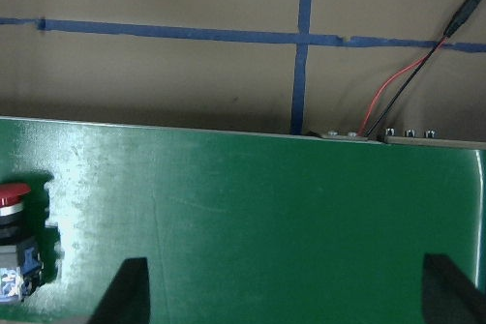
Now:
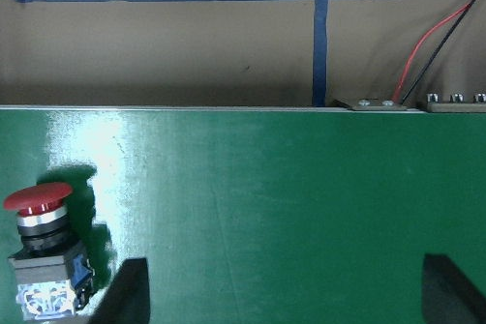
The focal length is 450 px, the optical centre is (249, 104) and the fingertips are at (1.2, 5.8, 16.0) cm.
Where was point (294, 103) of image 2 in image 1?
[272, 131]
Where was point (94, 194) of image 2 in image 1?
[49, 197]
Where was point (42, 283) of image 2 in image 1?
out of view
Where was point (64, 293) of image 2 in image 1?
[13, 279]
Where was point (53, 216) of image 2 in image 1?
[11, 210]
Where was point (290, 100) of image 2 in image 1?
[271, 128]
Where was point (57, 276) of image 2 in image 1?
[9, 263]
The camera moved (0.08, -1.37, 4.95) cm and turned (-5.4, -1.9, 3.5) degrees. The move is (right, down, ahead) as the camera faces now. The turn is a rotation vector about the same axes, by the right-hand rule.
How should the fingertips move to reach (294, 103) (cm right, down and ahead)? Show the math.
In image 1: (272, 131)
Lens distortion: small, but there's too little parallax to triangulate reliably
Depth ~ 34.7 cm
Right of the camera = (x - centre x) * depth / focal length = (294 - 249) * 34.7 / 450 = 3.5 cm
Down from the camera = (y - centre y) * depth / focal length = (103 - 104) * 34.7 / 450 = -0.1 cm
Offset = (right, down, depth) - fingertips = (3.5, -0.1, 34.7) - (1.2, 5.8, 16.0) = (2.3, -5.9, 18.7) cm
Between the fingers? no
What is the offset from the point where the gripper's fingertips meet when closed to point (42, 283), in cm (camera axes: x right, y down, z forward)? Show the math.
In image 1: out of view, so can't triangulate
Depth ~ 27.8 cm
Right of the camera = (x - centre x) * depth / focal length = (42 - 249) * 27.8 / 450 = -12.8 cm
Down from the camera = (y - centre y) * depth / focal length = (283 - 104) * 27.8 / 450 = 11.1 cm
Offset = (right, down, depth) - fingertips = (-12.8, 11.1, 27.8) - (1.2, 5.8, 16.0) = (-14.0, 5.3, 11.8) cm
Between the fingers? no
